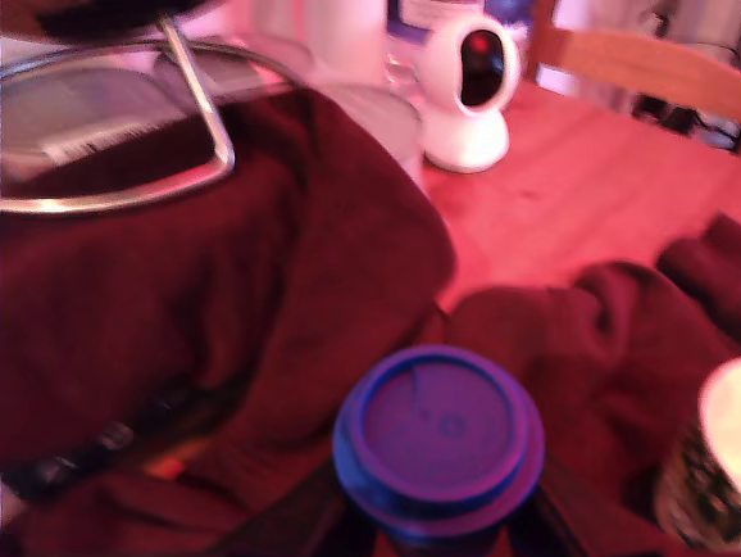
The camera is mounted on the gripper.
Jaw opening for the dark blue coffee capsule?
32 millimeters.
